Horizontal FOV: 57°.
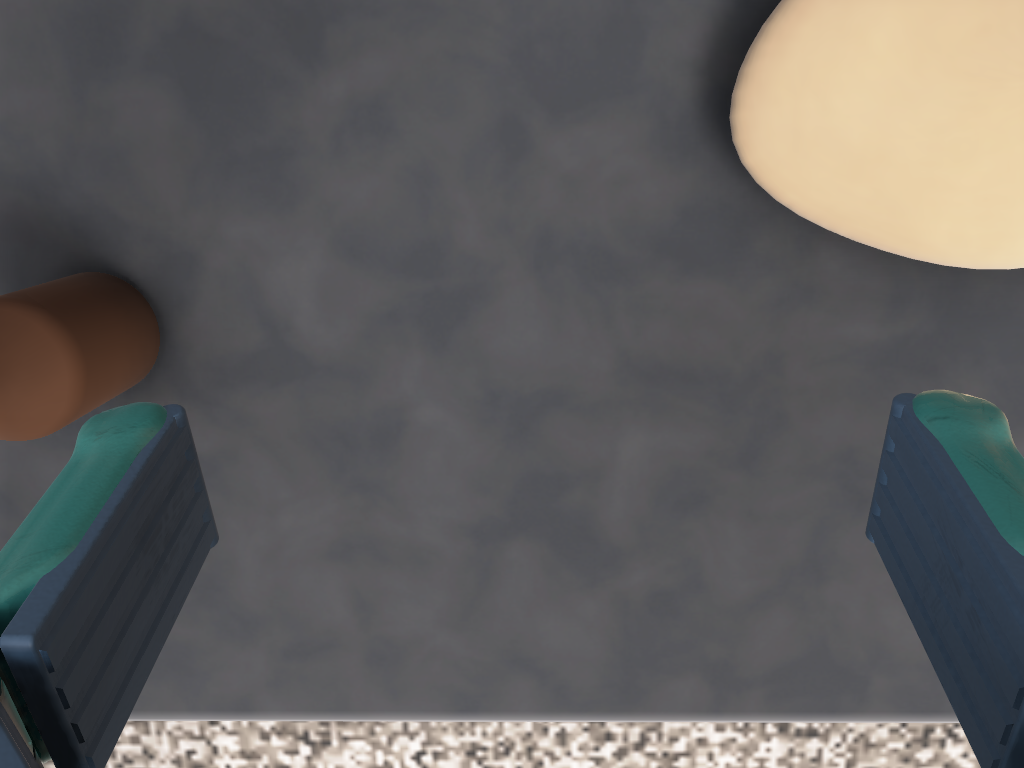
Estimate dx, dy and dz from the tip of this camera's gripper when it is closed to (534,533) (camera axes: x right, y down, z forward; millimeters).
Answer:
(7, 59, 312)

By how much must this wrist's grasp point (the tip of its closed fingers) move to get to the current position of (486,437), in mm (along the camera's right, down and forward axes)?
(-15, 13, 301)

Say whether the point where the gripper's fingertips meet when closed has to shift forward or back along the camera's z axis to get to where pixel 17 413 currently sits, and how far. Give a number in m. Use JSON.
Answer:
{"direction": "forward", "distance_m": 0.204}

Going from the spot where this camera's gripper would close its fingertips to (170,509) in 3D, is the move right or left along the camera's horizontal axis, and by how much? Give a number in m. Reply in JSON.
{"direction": "left", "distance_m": 0.049}

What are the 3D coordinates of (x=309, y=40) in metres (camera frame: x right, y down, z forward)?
(-0.085, -0.144, 0.396)

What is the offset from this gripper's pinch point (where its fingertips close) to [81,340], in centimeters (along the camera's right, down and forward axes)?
(-16.8, -2.8, 22.5)

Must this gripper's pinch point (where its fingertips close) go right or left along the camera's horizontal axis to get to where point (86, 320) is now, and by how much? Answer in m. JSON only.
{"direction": "left", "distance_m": 0.171}

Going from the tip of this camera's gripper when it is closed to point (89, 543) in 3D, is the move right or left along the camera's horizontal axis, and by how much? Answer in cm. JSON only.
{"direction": "left", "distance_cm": 5.1}

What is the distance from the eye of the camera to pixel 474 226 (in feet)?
1.355

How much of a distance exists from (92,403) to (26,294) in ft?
0.159

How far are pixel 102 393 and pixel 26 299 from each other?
0.047 meters

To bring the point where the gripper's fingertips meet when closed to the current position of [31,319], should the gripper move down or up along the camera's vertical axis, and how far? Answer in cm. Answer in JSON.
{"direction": "up", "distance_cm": 3.5}

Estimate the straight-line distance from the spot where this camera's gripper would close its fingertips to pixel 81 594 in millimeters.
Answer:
61

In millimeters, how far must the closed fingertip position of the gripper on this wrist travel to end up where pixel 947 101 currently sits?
287

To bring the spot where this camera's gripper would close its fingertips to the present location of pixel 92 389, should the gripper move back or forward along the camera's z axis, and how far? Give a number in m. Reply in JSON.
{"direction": "forward", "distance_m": 0.233}

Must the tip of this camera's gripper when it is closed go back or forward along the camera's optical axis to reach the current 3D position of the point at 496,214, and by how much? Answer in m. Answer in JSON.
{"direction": "forward", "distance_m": 0.275}

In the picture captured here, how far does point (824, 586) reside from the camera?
1.472 ft

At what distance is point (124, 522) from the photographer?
0.113 m

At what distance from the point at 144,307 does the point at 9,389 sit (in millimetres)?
94

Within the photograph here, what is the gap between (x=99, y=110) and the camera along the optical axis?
40.7cm
